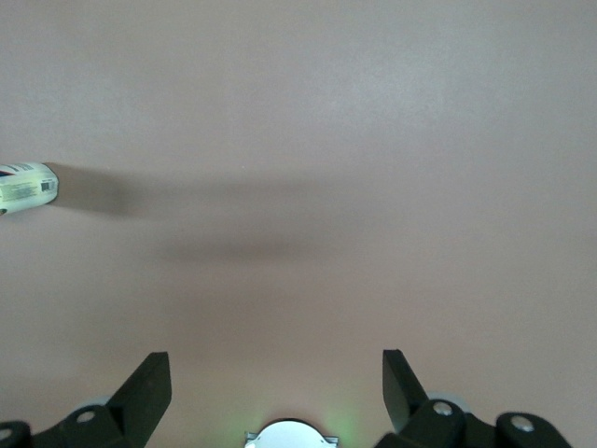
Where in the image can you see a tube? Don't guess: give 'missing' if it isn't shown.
(26, 187)
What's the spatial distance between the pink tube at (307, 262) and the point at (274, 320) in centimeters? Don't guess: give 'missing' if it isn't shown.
missing
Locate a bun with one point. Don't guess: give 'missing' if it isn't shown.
missing
